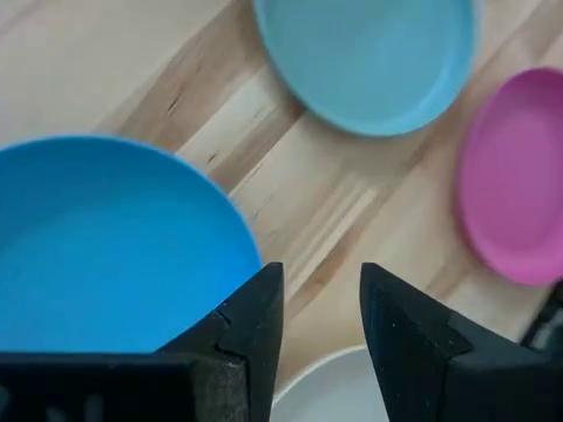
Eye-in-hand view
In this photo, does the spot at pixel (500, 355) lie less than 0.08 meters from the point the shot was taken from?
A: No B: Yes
B
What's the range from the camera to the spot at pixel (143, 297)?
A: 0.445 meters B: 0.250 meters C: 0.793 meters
B
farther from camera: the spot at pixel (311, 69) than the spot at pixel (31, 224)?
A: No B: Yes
B
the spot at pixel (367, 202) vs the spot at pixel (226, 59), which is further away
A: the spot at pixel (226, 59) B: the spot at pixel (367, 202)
B
